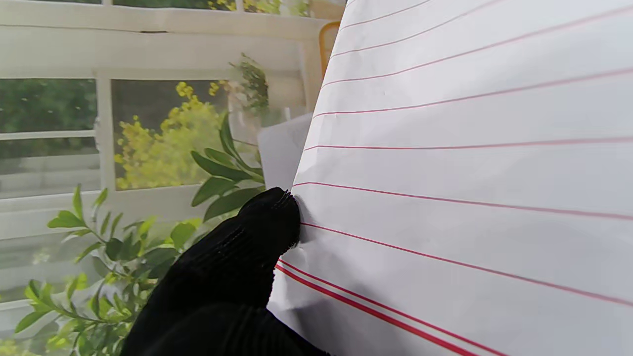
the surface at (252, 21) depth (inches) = 19.1
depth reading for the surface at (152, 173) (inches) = 16.0
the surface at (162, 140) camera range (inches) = 16.5
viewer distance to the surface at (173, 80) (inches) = 17.2
